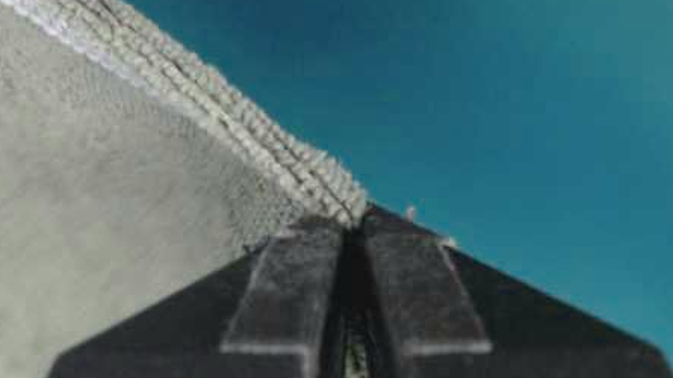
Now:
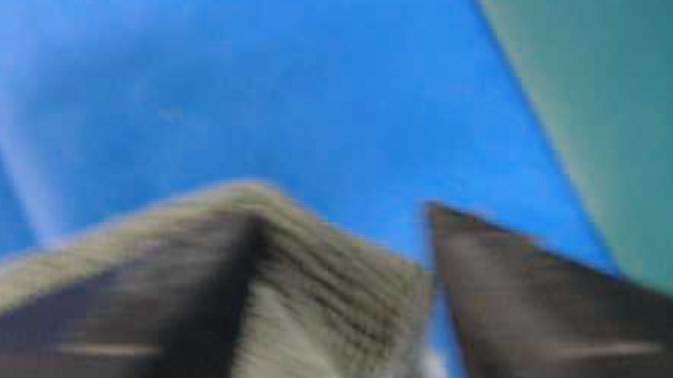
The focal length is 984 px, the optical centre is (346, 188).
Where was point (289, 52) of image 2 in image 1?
out of view
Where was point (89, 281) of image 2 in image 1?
on the gripper
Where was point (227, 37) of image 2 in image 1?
out of view
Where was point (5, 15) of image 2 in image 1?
out of view
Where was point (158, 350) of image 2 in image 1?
on the gripper
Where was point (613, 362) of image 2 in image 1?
on the gripper
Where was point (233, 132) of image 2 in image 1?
out of view
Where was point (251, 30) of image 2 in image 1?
out of view
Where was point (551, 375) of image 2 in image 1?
on the gripper
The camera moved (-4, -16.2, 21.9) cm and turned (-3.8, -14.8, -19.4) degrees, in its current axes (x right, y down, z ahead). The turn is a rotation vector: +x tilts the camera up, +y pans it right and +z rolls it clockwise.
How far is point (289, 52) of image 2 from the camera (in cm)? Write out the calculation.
Same point in image 1: out of view, so can't triangulate
Depth by eye ≈ 32.2 cm
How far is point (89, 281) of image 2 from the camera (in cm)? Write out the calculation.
Same point in image 1: it moves with the camera, so can't triangulate
Depth by eye ≈ 11.0 cm
